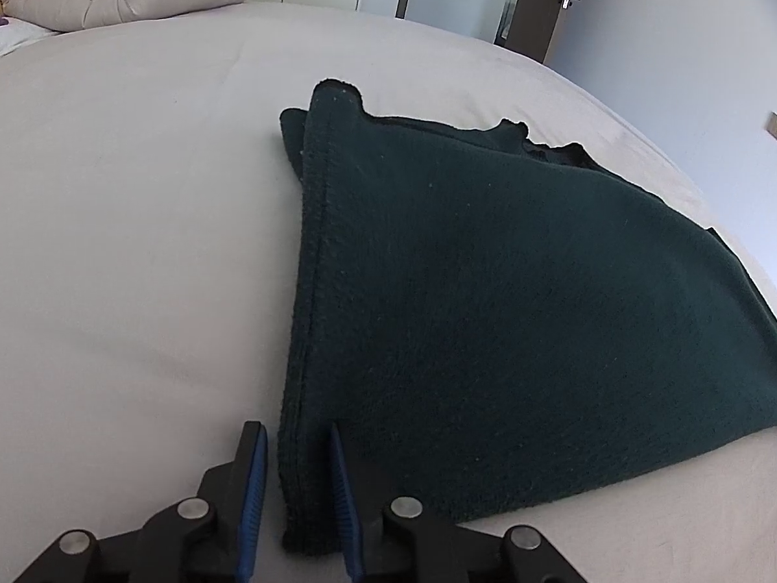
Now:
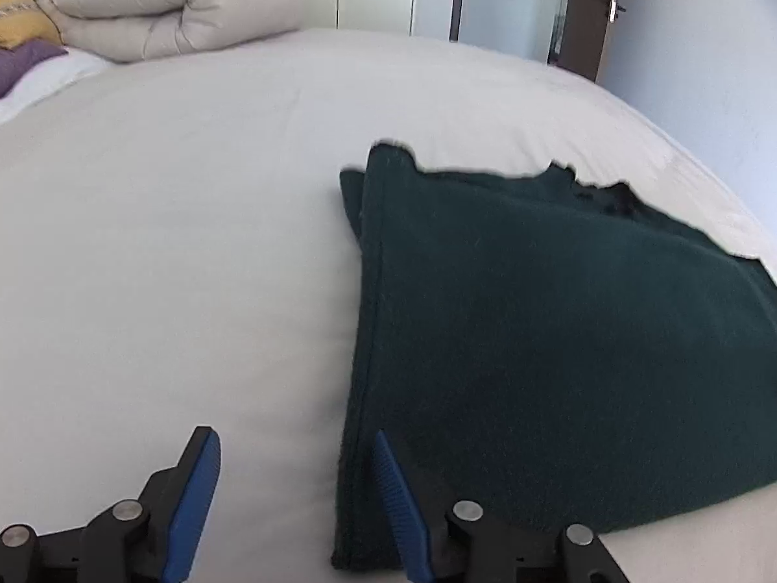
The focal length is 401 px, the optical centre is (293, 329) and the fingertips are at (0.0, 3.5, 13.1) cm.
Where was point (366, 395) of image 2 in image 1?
[309, 355]
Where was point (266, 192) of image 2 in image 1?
[201, 137]
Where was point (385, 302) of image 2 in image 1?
[329, 246]
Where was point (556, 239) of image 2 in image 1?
[514, 185]
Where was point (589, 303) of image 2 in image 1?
[553, 248]
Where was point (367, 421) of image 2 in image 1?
[310, 385]
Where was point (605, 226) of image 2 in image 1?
[560, 175]
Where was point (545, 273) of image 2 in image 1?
[505, 215]
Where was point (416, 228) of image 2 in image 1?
[365, 167]
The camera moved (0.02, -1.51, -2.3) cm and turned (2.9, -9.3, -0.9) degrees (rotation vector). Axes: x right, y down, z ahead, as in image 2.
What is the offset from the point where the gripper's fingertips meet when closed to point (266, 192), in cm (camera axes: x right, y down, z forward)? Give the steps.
Same point in image 1: (201, 137)
Lens distortion: too large to triangulate
Depth by eye: about 26.1 cm
Right of the camera: about -1.9 cm
Down from the camera: about -9.3 cm
Offset = (right, down, depth) - fingertips = (-1.9, -9.3, 26.1) - (0.0, 3.5, 13.1) = (-1.9, -12.8, 13.0) cm
Between the fingers? no
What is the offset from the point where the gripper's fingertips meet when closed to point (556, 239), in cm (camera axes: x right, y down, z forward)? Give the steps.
Same point in image 1: (514, 185)
Lens distortion: too large to triangulate
Depth by eye: about 19.9 cm
Right of the camera: about 15.8 cm
Down from the camera: about -5.4 cm
Offset = (right, down, depth) - fingertips = (15.8, -5.4, 19.9) - (0.0, 3.5, 13.1) = (15.8, -8.9, 6.8) cm
Between the fingers? no
